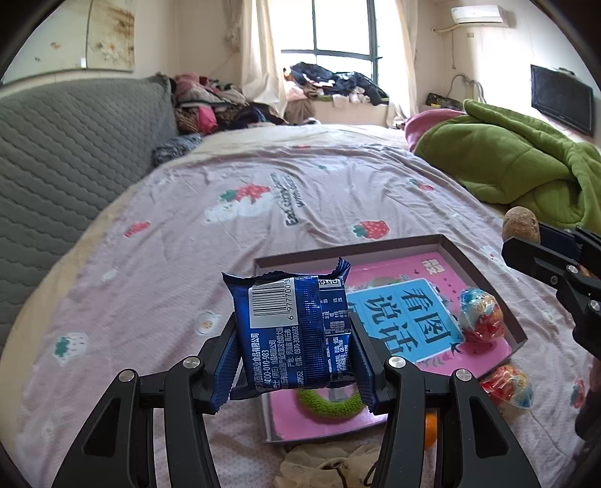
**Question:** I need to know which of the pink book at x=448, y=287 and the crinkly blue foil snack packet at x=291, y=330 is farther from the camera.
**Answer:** the pink book

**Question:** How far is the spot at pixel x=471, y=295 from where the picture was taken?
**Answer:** 8.1 inches

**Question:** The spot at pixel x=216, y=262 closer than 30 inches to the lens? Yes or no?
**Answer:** yes

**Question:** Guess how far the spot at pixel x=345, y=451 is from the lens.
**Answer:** 4.9 inches

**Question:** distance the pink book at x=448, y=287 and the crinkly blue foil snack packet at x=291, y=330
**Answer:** 10.9 inches

